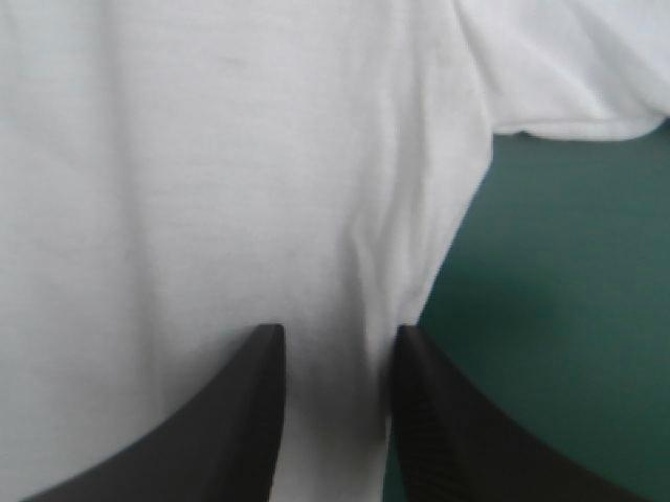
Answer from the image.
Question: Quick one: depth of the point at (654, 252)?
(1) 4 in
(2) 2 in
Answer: (1) 4 in

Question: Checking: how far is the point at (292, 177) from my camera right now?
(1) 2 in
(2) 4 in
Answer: (2) 4 in

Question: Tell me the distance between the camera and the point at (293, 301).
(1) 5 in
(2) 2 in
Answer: (1) 5 in

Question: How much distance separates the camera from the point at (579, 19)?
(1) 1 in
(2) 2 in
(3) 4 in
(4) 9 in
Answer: (3) 4 in

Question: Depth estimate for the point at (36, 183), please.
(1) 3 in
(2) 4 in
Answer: (2) 4 in

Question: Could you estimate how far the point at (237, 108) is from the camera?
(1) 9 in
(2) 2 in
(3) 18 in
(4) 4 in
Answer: (4) 4 in

